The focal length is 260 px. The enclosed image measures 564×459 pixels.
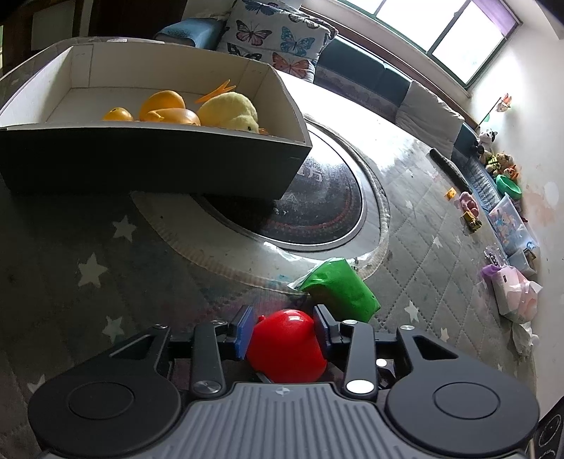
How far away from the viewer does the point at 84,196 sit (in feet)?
0.548

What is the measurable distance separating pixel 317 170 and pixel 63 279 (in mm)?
289

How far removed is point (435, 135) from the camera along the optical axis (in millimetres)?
1630

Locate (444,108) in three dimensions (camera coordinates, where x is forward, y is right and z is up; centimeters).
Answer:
(152.2, 123.5, 107.6)

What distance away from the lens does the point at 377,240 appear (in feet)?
0.934

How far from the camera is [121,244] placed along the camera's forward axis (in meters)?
0.163

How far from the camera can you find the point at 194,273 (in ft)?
0.584

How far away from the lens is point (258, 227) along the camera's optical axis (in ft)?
0.741

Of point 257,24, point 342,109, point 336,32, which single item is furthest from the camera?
point 336,32

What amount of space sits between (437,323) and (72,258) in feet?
1.155

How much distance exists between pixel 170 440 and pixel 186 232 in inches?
6.63

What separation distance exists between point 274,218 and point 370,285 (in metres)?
0.111

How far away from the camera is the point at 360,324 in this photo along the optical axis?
10.0cm

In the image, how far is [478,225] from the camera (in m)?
0.434

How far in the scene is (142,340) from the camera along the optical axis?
0.078 m

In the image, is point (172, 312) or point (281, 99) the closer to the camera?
point (172, 312)

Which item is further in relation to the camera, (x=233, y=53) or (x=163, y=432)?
(x=233, y=53)

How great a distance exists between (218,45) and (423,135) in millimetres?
1531

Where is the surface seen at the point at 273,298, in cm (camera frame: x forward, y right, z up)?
(19.3, -0.8, -3.7)

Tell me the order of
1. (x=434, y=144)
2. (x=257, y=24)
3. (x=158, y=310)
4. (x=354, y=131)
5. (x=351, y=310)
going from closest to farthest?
(x=158, y=310)
(x=351, y=310)
(x=354, y=131)
(x=257, y=24)
(x=434, y=144)

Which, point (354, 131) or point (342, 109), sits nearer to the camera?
point (354, 131)

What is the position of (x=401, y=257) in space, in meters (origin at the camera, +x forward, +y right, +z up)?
(0.284, 0.136, -0.011)

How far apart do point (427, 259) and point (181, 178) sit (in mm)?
302
